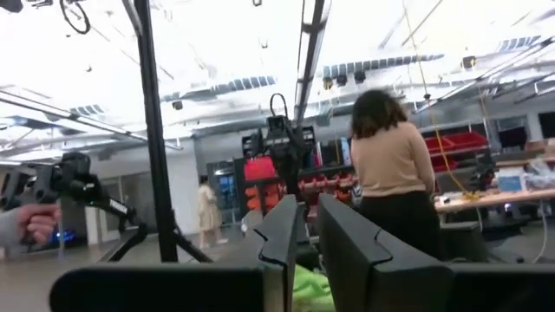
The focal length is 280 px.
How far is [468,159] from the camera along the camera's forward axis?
3.76 metres

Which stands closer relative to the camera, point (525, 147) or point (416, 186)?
point (416, 186)

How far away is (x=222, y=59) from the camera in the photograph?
3412 millimetres

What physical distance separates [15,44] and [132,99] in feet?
4.44

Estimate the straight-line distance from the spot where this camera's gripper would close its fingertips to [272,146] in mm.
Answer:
579

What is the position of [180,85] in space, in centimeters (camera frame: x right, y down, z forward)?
(-135.3, -99.4, 384.4)

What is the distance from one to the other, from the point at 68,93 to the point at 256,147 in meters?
3.84

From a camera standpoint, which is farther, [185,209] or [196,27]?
[185,209]

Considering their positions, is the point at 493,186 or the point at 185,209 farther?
the point at 185,209

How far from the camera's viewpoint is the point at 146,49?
74.4cm

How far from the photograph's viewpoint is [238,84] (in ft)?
13.15

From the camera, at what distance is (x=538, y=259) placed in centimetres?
256.9

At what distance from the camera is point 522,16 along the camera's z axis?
3428 millimetres

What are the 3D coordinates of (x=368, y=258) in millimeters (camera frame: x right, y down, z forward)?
(19, 22, 61)

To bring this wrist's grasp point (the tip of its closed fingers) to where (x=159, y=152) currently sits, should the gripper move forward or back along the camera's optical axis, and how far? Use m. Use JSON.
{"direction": "forward", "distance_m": 0.664}

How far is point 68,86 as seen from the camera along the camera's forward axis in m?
3.30

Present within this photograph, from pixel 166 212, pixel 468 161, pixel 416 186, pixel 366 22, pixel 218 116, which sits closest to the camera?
pixel 166 212

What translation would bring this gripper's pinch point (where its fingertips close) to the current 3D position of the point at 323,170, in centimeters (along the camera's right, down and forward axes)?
(38.0, 9.2, 236.5)

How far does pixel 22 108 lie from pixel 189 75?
2.08m

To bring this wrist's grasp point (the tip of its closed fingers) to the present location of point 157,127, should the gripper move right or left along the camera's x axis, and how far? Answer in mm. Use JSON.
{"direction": "left", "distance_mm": 346}

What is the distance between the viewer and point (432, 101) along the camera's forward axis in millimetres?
4568

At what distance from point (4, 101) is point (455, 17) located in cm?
538.8

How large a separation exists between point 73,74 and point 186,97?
54.31 inches

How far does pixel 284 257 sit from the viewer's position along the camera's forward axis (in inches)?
2.40

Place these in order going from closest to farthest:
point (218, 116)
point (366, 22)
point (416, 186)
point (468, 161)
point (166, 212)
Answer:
point (166, 212) → point (416, 186) → point (366, 22) → point (468, 161) → point (218, 116)

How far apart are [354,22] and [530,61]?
10.855 ft

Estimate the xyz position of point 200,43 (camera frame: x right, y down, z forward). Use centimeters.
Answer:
(-86.5, -125.5, 307.8)
